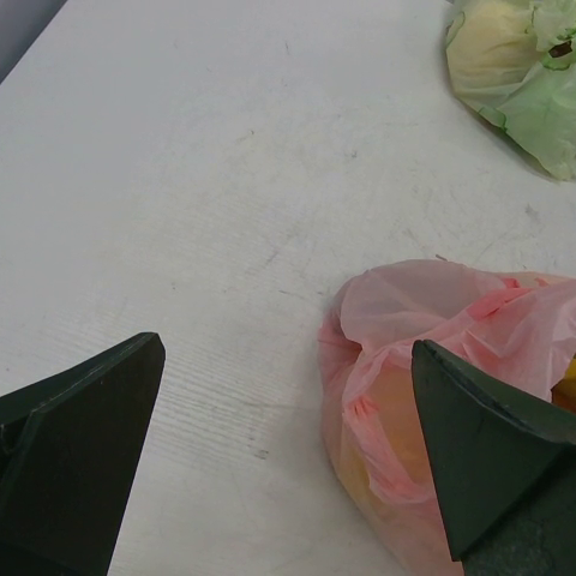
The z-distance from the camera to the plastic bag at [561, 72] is 437 mm.
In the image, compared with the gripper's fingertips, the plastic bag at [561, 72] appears higher.
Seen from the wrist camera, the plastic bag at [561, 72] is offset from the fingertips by 243 mm right.
